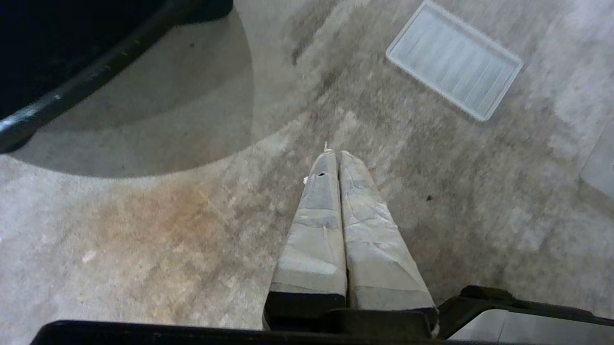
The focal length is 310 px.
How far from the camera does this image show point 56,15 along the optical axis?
8.39 inches

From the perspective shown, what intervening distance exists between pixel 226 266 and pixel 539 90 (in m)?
0.78

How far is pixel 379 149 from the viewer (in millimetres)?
657

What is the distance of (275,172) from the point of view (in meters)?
0.64

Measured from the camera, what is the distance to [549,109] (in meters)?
0.69

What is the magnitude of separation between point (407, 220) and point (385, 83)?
0.30 metres

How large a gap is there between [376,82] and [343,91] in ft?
0.25

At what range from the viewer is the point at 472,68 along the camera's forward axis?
2.286 feet

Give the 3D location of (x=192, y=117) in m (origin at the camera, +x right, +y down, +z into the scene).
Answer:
(-0.243, -0.126, 0.656)

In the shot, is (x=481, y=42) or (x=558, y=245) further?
(x=481, y=42)

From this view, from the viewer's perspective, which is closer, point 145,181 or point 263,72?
point 145,181

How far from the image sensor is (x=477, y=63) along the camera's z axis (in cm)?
69.9

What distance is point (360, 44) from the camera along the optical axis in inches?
27.59

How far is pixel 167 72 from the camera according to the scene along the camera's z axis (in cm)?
67.2

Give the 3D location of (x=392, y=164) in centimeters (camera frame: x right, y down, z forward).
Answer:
(17.8, -2.7, 65.2)

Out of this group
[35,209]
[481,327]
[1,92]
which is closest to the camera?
[1,92]

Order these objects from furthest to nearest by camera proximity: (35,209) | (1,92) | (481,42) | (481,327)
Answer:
(481,42) > (35,209) > (481,327) > (1,92)

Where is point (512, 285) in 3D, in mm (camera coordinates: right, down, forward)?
(410, 217, 614)

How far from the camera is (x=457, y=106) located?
679mm

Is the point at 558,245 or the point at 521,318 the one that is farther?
the point at 558,245

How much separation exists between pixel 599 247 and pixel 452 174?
33.5 centimetres

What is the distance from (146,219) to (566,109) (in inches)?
36.83

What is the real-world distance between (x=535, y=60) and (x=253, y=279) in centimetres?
79.3
